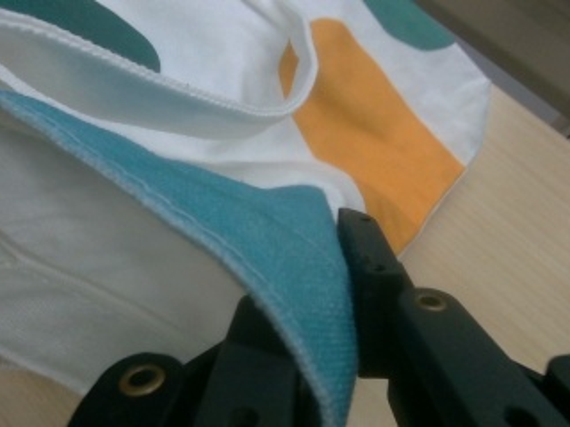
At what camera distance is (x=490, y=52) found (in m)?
1.462

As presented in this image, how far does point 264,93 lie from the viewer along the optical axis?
0.248m

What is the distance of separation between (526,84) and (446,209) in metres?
1.489

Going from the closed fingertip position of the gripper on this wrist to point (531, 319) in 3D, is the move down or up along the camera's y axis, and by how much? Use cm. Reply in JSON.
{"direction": "down", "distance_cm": 6.1}

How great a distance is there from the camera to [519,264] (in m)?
0.271

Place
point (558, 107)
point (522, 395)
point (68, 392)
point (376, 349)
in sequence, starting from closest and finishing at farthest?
point (522, 395)
point (376, 349)
point (68, 392)
point (558, 107)

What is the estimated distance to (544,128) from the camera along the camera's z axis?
0.423 meters

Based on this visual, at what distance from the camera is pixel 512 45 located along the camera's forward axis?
1402 mm

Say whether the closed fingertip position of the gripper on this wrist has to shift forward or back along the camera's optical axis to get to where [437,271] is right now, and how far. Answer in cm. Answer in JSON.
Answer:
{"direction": "forward", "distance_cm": 12.5}

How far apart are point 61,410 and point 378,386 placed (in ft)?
0.426

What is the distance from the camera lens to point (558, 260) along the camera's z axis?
289 millimetres

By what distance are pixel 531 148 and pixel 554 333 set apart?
213mm

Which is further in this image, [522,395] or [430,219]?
[430,219]

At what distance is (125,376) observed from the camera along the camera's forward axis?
5.7 centimetres

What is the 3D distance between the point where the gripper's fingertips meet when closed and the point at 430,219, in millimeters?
174

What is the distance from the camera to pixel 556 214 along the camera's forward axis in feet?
1.072

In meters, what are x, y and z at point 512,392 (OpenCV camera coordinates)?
(0.030, 0.024, 0.051)

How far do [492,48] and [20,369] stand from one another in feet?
5.669

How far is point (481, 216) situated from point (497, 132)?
0.136 m

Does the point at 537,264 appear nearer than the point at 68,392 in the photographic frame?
No

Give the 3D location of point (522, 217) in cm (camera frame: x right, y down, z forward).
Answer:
(18.9, 0.4, 30.4)

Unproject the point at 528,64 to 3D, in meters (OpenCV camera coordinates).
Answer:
(0.893, -0.547, 1.400)

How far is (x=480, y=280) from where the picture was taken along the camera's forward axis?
0.809 feet

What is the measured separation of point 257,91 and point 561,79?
1547mm

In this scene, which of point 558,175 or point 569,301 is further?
point 558,175

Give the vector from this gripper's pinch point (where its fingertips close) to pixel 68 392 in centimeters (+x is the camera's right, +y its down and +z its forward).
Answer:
(-8.0, 5.1, 1.2)

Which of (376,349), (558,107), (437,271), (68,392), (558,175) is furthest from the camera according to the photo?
(558,107)
